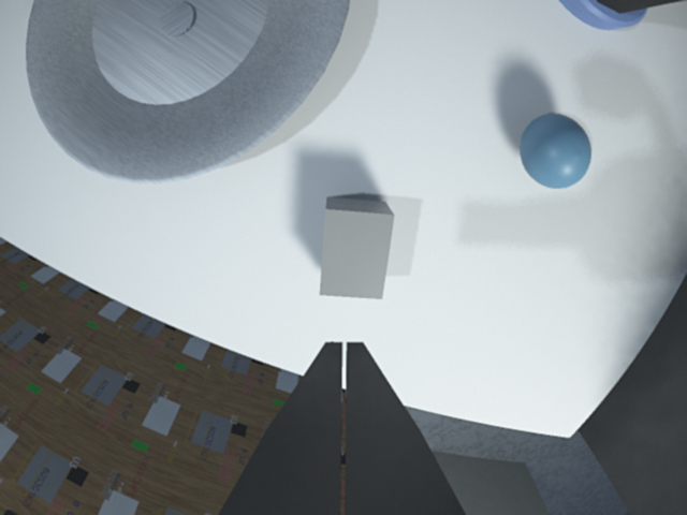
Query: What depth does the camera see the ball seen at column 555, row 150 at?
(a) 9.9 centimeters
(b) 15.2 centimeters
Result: (b) 15.2 centimeters
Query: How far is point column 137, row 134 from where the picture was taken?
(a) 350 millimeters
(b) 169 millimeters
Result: (b) 169 millimeters
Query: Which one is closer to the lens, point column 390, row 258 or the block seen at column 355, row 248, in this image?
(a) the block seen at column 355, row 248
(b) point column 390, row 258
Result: (a) the block seen at column 355, row 248
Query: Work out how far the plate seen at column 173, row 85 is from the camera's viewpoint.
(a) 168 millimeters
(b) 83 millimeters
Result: (a) 168 millimeters
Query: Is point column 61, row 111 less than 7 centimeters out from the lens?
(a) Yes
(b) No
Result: (b) No
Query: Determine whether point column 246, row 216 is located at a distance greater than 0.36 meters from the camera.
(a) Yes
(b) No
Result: (b) No
